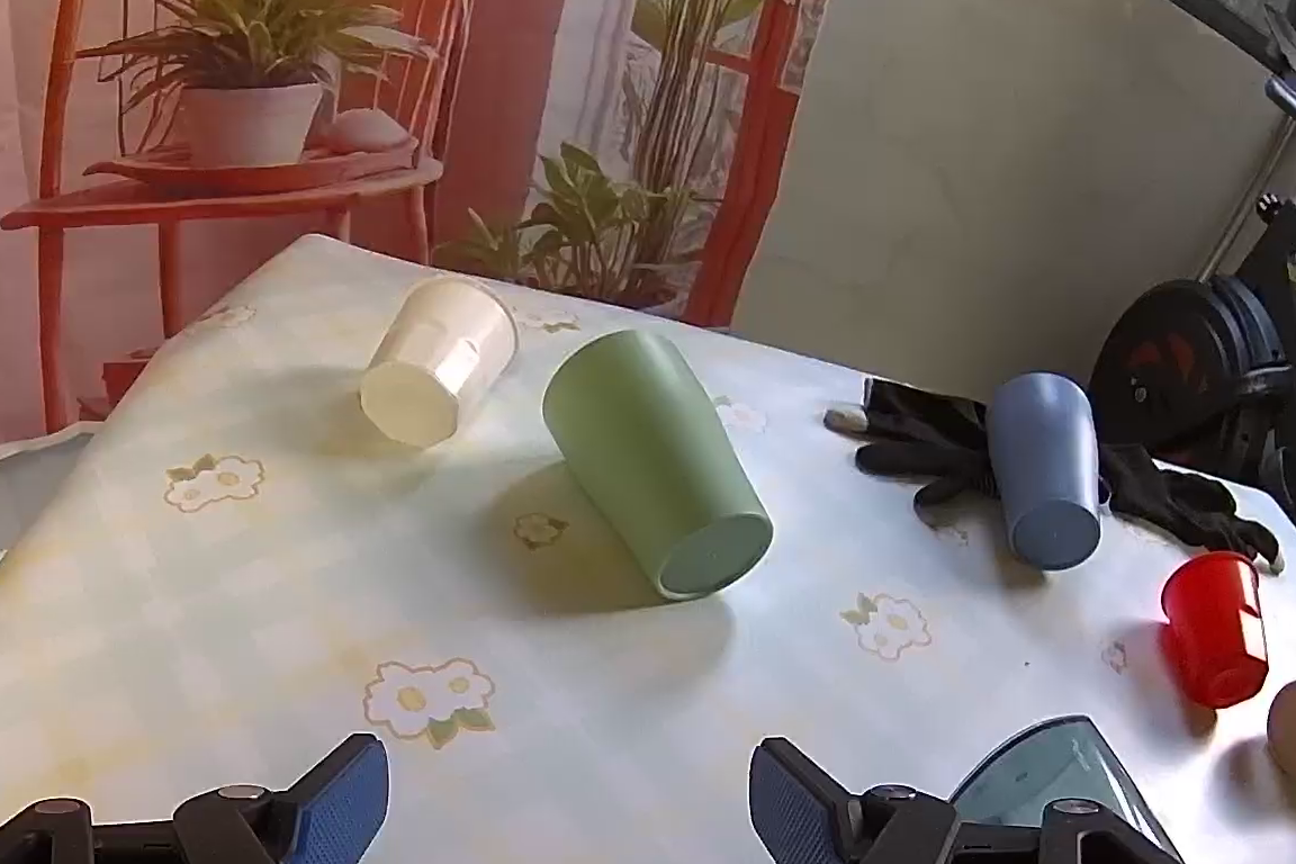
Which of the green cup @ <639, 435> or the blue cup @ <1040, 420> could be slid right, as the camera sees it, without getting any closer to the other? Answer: the blue cup
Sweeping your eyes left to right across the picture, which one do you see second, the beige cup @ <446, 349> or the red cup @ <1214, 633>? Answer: the red cup
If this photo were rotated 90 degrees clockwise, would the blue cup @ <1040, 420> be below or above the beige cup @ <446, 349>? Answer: below
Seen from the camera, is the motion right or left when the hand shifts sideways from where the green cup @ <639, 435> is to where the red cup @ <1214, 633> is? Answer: right
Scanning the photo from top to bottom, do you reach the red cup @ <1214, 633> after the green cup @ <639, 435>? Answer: yes
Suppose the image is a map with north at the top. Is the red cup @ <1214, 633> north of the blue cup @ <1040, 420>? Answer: no
